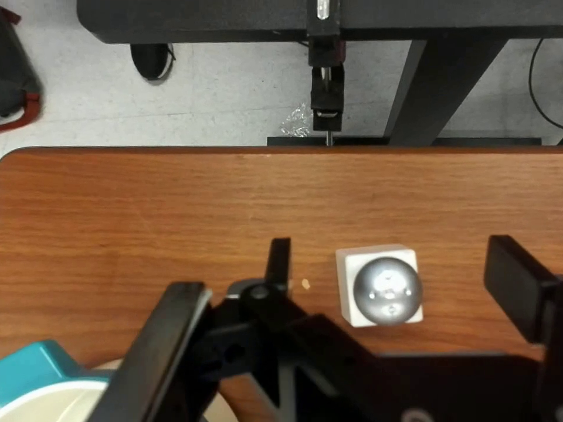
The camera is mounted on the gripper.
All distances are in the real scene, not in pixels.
(1) So how far is the spot at (338,192) from the spot at (335,388)? Tell me briefly.
Solution: Close to 168 mm.
(2) If you stretched a string from the spot at (410,57) straight to the spot at (320,266), how long would it be? Tell me briefly.
Solution: Somewhere around 399 mm.
(3) How far away from the viewer does the spot at (243,189) sit? Tell me briefly.
Solution: The spot at (243,189) sits about 248 mm away.
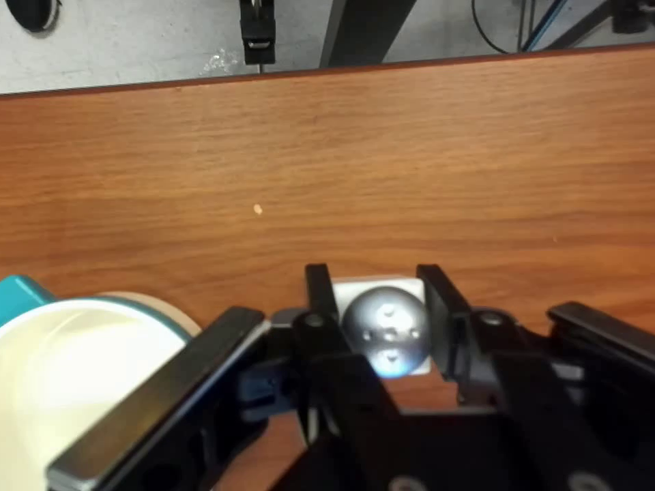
(4) So how far is the spot at (498,340) from the spot at (351,408)? Tell me briefly.
Solution: Close to 48 mm.
(5) If you stretched a string from the spot at (548,451) straight to the spot at (547,186), how long would it be? Tell me briefly.
Solution: Somewhere around 246 mm.
(6) How far away from the viewer does the spot at (26,36) sit? Tell me briefly.
Solution: The spot at (26,36) sits about 961 mm away.
